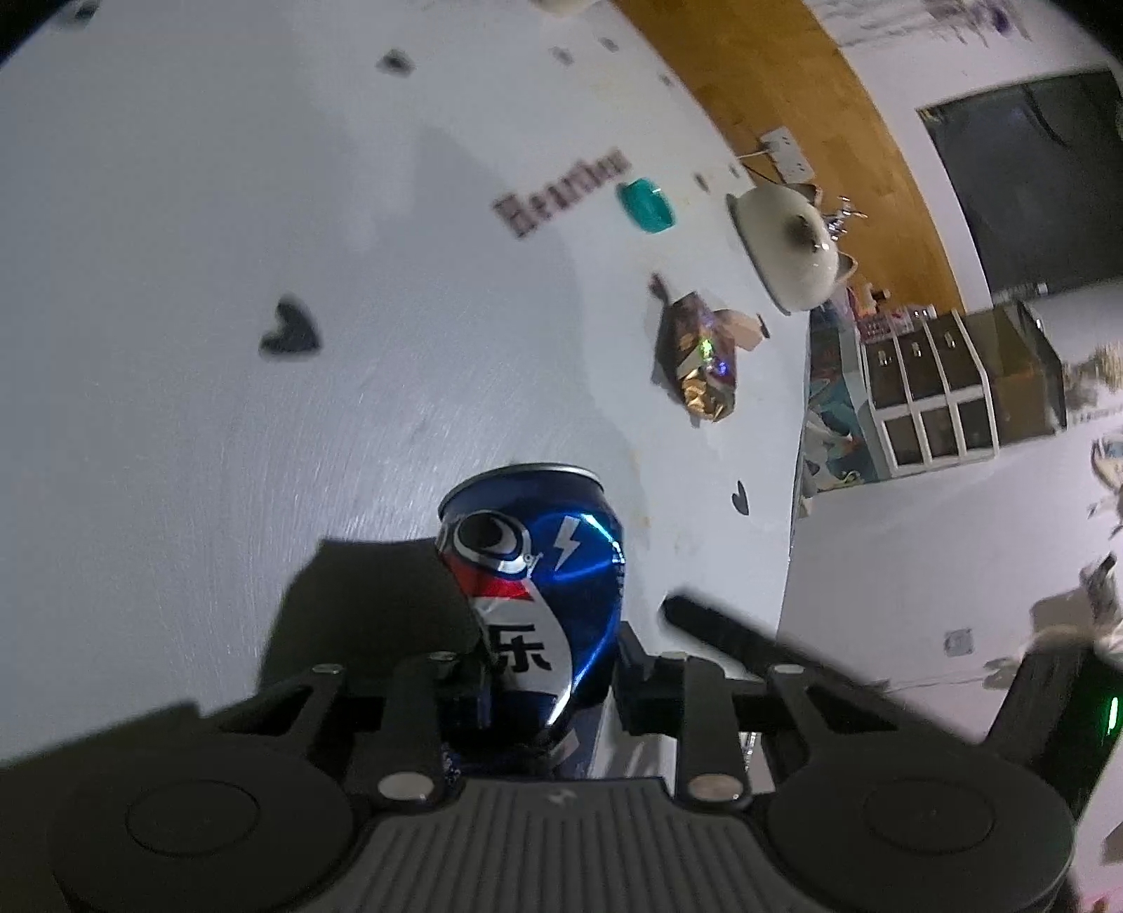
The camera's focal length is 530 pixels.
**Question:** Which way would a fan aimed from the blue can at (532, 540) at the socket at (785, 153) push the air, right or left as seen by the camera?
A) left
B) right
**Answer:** B

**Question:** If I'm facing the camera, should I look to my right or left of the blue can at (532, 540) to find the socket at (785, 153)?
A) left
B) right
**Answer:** A

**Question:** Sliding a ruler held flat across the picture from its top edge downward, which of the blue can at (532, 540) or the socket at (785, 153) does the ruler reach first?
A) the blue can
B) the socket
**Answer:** B

